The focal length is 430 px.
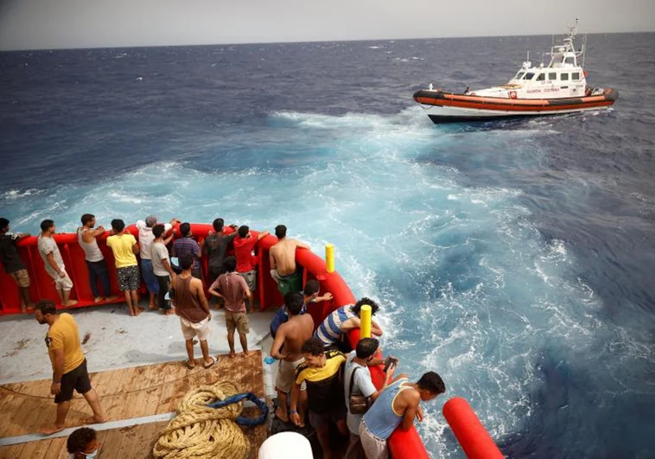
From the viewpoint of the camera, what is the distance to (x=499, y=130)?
27.3 metres

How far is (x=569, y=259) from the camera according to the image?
11.8 m

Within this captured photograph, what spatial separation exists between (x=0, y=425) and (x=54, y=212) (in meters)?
13.0

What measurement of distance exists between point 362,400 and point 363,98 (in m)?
43.5

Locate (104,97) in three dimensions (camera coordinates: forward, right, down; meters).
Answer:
(52.94, -27.55, -16.37)

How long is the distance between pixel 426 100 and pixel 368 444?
26754 millimetres

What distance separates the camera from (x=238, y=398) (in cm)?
436

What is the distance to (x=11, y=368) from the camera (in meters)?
5.31

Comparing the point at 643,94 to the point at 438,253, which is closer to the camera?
the point at 438,253

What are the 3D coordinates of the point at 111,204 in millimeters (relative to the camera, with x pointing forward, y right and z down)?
(15625, -7911, -916)

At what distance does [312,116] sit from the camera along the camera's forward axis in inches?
1340

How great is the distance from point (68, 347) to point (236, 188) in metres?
13.2

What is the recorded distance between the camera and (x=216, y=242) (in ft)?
19.5

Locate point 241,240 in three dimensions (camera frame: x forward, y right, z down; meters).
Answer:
(5.82, -1.17, 0.15)

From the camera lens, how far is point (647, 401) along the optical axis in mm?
7418

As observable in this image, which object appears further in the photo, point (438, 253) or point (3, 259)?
point (438, 253)

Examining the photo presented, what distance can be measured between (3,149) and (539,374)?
33576 millimetres

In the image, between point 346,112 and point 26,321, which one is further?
point 346,112

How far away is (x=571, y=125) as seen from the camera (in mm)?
27812

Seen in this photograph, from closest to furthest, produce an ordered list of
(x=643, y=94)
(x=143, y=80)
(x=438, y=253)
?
(x=438, y=253), (x=643, y=94), (x=143, y=80)

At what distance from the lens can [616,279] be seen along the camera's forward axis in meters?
11.0

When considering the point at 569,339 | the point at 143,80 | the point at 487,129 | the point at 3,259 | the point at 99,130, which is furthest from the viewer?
the point at 143,80

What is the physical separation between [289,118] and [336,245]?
23223mm
